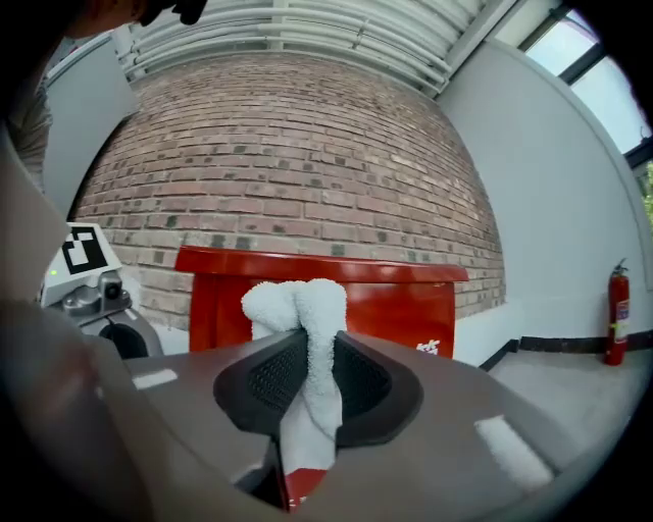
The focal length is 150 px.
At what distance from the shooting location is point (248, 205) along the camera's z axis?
426 millimetres

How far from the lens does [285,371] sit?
0.075 meters

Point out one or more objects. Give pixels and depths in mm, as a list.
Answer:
- white cloth [298,307]: 101 mm
- box [393,297]: 154 mm

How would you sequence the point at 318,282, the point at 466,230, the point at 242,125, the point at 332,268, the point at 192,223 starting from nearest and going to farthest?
the point at 318,282 → the point at 332,268 → the point at 192,223 → the point at 242,125 → the point at 466,230

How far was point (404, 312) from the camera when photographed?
0.505 feet

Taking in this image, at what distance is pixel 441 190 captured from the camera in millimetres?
657

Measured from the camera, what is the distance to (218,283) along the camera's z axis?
12.0 centimetres

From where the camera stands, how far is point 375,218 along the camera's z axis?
51.5cm

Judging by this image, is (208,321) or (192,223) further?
(192,223)

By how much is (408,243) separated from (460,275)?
1.242 feet

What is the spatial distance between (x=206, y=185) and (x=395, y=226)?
0.666m

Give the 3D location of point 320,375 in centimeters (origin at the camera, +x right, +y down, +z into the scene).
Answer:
(-0.2, 8.5, 9.3)

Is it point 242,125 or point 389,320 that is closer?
point 389,320

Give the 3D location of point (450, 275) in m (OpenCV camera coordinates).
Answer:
(0.169, 0.026, 0.172)

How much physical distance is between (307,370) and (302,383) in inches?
0.44

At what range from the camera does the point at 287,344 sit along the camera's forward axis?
80mm

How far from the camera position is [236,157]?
446 mm

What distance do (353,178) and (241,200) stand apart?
393mm
